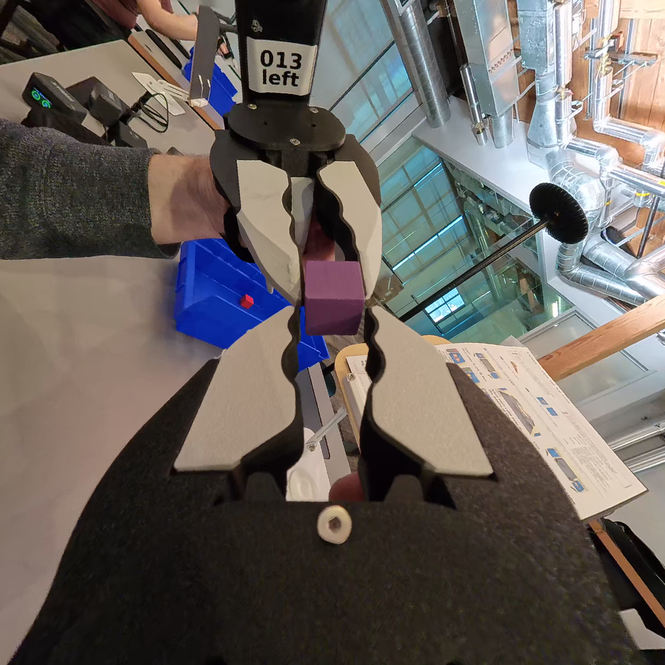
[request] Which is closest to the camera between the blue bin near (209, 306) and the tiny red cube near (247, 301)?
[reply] the blue bin
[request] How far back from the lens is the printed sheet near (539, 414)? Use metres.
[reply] 0.449m
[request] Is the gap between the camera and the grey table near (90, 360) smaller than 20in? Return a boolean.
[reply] true
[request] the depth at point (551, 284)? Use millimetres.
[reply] 3659mm
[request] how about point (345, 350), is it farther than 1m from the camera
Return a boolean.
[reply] false
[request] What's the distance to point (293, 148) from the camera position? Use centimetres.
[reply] 16.6cm
